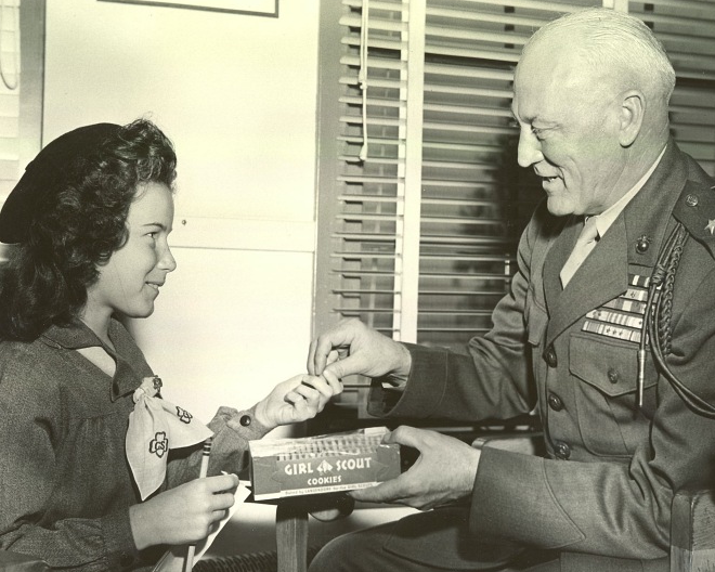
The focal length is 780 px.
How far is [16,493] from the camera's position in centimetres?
142

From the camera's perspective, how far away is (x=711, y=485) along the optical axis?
138cm

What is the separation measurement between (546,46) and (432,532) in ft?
3.72

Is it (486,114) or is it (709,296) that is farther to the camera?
(486,114)

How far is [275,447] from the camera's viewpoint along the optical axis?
1.45 m

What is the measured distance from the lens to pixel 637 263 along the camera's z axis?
1.58 metres

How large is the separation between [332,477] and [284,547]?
28 centimetres

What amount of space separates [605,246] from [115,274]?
3.44 ft

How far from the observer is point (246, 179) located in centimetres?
240

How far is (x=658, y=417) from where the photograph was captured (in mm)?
1430

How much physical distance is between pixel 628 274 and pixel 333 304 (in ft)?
3.50

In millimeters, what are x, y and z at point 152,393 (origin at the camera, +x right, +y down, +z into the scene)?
(-451, 237, 1726)

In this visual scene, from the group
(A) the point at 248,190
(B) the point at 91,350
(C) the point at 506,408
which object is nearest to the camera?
(B) the point at 91,350

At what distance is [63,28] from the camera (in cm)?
221

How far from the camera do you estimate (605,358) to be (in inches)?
62.0

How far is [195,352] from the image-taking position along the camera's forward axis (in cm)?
239

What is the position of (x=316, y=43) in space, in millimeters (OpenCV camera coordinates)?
(-125, -744, 2399)

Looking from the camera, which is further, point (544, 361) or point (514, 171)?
point (514, 171)

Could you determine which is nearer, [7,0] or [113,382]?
[113,382]

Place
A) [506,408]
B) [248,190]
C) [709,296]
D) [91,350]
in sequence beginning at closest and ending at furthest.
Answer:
[709,296]
[91,350]
[506,408]
[248,190]

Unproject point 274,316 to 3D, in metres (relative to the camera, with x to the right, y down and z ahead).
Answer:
(-0.26, 0.10, 2.43)

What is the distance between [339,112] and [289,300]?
60 cm

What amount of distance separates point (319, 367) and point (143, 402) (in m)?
0.41
